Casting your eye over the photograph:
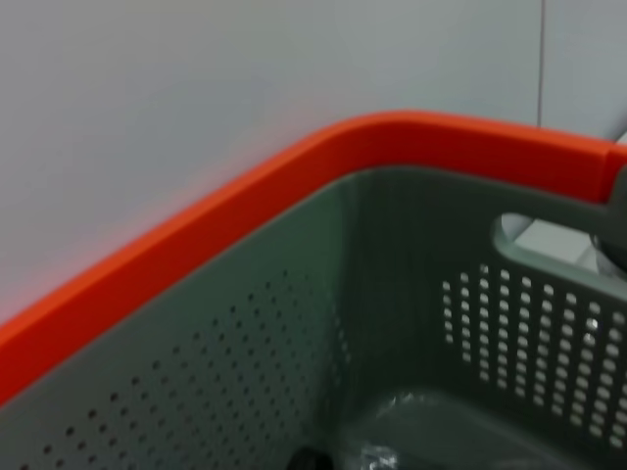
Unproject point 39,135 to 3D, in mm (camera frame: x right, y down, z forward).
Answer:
(-87, -34, 196)

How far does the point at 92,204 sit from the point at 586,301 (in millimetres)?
204

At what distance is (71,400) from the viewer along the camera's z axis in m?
0.228

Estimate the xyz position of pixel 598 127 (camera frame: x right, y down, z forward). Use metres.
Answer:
(0.246, -0.094, 0.509)

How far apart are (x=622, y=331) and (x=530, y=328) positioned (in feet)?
0.142

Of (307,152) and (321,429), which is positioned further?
(321,429)

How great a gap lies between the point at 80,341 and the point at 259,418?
11.7cm

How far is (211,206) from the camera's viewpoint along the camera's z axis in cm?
24.0

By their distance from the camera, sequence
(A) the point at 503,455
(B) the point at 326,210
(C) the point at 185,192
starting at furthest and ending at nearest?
(A) the point at 503,455
(B) the point at 326,210
(C) the point at 185,192

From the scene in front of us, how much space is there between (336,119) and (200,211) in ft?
0.286

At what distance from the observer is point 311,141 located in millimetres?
263

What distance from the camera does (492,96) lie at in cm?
37.7

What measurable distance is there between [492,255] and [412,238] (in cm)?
3.8

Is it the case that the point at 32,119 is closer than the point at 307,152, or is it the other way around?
the point at 32,119

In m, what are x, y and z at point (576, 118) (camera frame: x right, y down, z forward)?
(0.212, -0.094, 0.473)

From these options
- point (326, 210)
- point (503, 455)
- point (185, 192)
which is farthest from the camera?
point (503, 455)

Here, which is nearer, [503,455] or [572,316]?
[572,316]

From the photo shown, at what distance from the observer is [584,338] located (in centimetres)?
26.8

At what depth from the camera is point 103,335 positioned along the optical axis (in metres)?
0.227

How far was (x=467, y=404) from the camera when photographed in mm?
352

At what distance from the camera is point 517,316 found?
287 mm

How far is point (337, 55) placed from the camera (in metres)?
0.273

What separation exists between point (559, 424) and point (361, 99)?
19.6 centimetres
